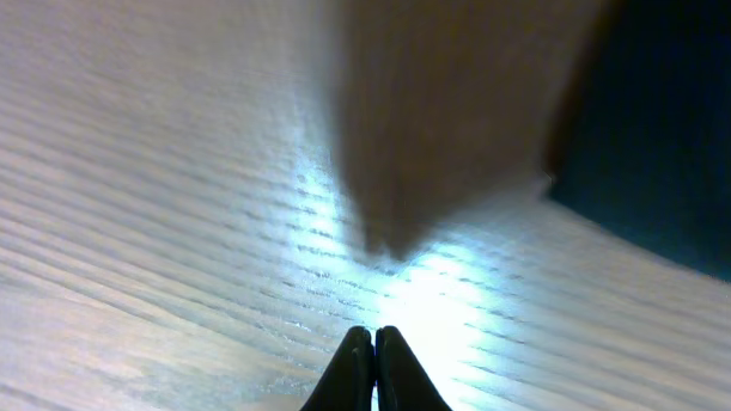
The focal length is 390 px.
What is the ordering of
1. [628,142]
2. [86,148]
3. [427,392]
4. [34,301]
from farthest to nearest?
[34,301] > [86,148] > [628,142] > [427,392]

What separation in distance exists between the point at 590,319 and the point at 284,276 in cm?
9.1

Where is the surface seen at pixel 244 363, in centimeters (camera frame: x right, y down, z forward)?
(-4.3, 5.7, 13.9)

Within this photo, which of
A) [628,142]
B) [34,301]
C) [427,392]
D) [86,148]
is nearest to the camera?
[427,392]

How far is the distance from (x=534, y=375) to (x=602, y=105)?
3.28 inches

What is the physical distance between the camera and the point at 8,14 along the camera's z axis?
0.10 m

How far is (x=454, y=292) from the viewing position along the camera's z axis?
0.369ft

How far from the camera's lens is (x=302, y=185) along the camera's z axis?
0.351 ft

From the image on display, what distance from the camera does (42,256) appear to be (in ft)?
0.44

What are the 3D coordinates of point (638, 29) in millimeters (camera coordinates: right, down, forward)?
(57, -37, 79)

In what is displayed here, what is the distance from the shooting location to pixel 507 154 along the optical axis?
9.4 cm

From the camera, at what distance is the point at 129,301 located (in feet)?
0.45

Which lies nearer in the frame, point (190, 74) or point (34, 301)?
point (190, 74)

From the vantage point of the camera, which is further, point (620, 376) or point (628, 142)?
point (620, 376)

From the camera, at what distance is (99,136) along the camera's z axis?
0.366 ft

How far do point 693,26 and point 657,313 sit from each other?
0.240 feet

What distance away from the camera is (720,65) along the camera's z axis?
3.11 inches

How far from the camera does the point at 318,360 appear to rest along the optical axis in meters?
0.13

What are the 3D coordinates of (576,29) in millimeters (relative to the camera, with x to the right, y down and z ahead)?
(45, -37, 81)

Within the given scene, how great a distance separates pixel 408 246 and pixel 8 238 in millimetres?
135

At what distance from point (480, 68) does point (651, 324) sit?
0.283ft

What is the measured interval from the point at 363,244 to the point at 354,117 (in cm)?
3.6

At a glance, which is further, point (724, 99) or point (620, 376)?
point (620, 376)
